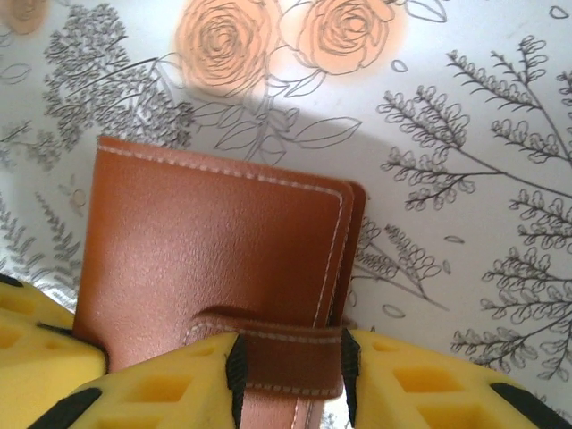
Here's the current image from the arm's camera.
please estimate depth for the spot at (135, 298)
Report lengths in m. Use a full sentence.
The spot at (135, 298) is at a depth of 0.100 metres.
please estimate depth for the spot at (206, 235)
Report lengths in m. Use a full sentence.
The spot at (206, 235) is at a depth of 0.094 metres.
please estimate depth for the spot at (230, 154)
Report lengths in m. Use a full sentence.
The spot at (230, 154) is at a depth of 0.120 metres.
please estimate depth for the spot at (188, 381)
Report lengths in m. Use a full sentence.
The spot at (188, 381) is at a depth of 0.067 metres.
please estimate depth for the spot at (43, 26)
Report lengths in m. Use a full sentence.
The spot at (43, 26) is at a depth of 0.149 metres.
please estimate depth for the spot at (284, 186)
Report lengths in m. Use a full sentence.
The spot at (284, 186) is at a depth of 0.089 metres.
